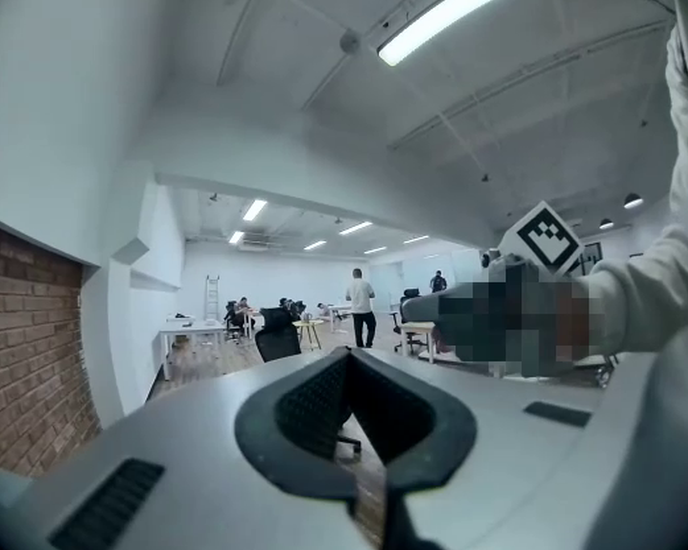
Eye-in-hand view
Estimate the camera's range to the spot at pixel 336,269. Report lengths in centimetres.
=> 728.4
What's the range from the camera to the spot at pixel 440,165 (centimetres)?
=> 342.9
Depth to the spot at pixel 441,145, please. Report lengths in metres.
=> 2.839
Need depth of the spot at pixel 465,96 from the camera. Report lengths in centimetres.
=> 172.3
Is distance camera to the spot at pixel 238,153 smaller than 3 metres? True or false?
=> True.
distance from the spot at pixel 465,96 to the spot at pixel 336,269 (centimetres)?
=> 622.7
